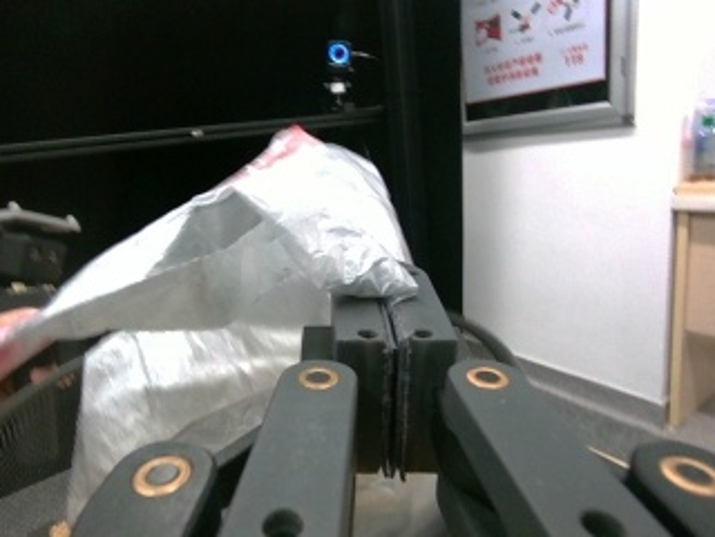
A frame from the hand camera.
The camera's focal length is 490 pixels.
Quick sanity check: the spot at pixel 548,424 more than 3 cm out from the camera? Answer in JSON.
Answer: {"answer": true}
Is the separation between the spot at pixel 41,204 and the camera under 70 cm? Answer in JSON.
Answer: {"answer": false}
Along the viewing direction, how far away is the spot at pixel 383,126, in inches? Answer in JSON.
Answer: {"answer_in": 65.2}
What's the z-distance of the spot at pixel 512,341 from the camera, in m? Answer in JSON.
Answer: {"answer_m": 1.900}
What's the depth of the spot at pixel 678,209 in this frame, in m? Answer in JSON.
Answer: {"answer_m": 1.349}
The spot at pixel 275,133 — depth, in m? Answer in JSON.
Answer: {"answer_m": 1.399}
